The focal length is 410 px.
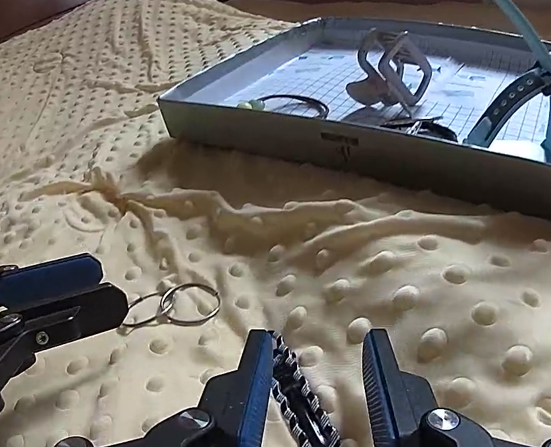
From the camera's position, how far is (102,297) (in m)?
0.148

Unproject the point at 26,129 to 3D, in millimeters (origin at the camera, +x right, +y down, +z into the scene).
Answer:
(-314, -119, 434)

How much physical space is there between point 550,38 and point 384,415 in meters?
0.892

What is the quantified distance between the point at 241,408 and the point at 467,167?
0.487 ft

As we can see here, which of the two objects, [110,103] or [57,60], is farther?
[57,60]

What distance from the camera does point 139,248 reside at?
0.232 meters

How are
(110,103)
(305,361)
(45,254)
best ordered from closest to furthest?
(305,361)
(45,254)
(110,103)

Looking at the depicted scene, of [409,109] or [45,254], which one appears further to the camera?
[409,109]

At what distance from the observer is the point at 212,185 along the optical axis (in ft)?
0.831

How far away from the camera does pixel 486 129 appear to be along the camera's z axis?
0.578 ft

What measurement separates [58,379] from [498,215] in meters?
0.202

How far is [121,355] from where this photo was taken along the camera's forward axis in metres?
0.161

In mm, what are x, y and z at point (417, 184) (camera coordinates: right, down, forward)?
(71, -20, 196)

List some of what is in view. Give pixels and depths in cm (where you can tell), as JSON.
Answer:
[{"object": "black-and-white beaded bracelet", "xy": [306, 405]}, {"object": "tray", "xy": [442, 176], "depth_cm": 18.4}, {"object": "black hair tie", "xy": [293, 106]}]

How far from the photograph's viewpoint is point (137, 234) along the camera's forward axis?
0.243 m

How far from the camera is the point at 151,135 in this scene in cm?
34.7

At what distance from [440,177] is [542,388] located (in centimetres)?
11.4

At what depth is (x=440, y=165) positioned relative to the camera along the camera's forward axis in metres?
0.181
